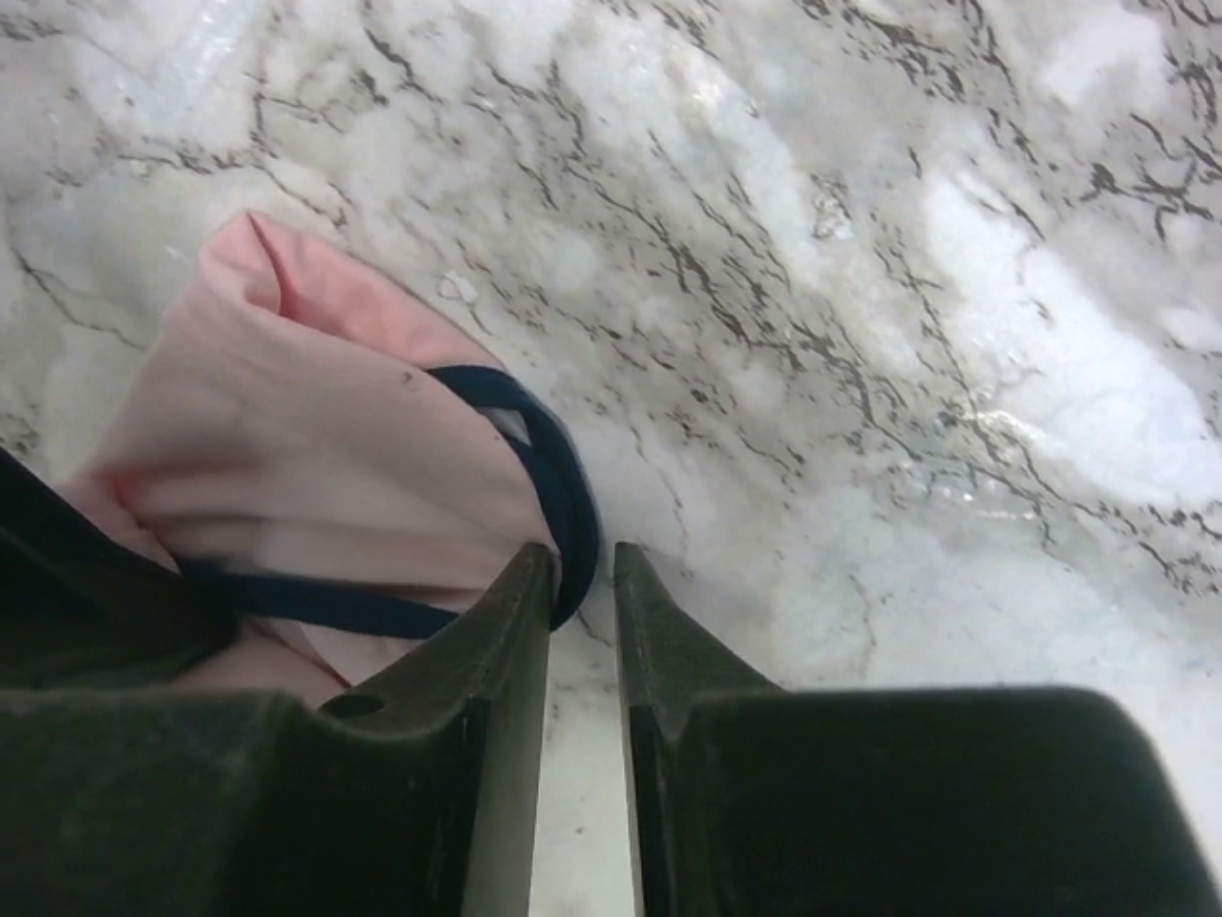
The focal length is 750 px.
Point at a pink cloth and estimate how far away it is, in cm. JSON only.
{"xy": [281, 440], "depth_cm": 14.5}
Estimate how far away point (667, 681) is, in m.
0.080
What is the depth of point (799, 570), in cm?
14.7
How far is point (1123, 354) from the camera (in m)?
0.127
